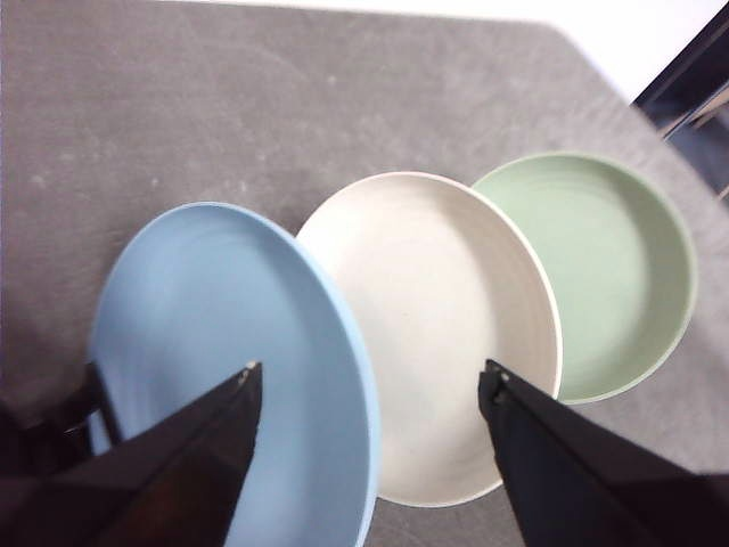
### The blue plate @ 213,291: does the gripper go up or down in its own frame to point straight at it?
down

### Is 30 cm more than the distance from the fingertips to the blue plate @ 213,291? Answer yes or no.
yes

